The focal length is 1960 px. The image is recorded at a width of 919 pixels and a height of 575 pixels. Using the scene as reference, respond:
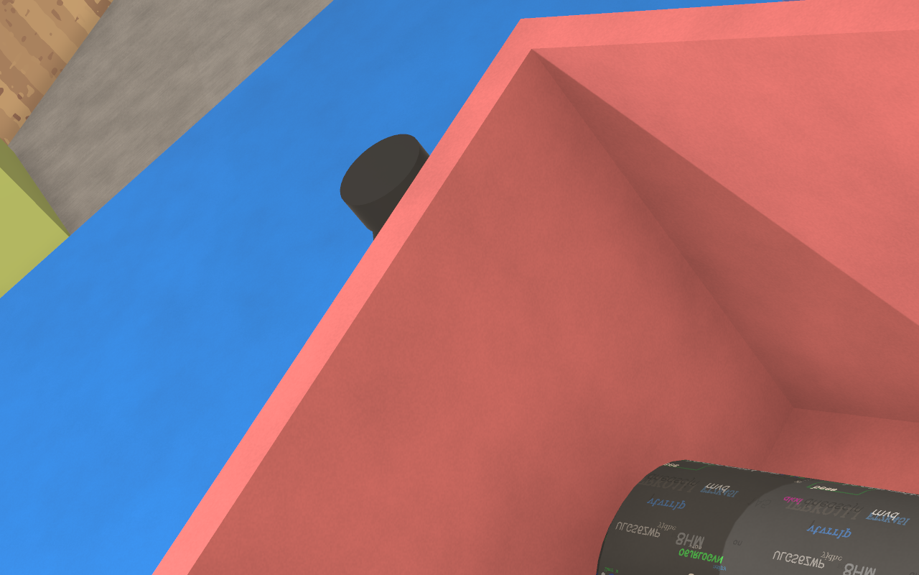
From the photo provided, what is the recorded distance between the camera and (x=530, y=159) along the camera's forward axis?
1.807 ft

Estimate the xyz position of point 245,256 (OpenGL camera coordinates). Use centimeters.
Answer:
(-9.9, 1.4, -90.8)

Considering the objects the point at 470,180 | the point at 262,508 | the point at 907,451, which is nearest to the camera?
the point at 262,508

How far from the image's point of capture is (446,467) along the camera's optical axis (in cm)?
53.4

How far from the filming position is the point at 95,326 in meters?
0.943

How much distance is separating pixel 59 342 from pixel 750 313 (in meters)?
0.449

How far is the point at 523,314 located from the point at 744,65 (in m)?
0.098

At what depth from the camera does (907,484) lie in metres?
0.594

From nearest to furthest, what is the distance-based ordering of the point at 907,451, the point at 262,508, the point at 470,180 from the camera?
1. the point at 262,508
2. the point at 470,180
3. the point at 907,451

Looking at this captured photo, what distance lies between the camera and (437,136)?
88.4 centimetres

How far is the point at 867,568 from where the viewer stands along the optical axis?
0.491m

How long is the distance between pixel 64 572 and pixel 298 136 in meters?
0.251

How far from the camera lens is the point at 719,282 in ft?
1.970

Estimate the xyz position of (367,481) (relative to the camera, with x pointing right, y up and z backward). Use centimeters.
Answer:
(-2.4, -5.1, -51.5)

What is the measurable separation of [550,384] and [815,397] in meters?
0.111

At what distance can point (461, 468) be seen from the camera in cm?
53.8

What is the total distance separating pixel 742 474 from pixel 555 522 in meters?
0.056

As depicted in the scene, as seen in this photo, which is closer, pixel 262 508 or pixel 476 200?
pixel 262 508

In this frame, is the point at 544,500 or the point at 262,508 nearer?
the point at 262,508

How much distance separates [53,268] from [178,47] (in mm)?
2362

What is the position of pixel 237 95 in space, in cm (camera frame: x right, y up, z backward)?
(-11.6, 10.0, -102.1)

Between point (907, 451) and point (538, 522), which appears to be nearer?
point (538, 522)

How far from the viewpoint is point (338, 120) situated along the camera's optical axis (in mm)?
944
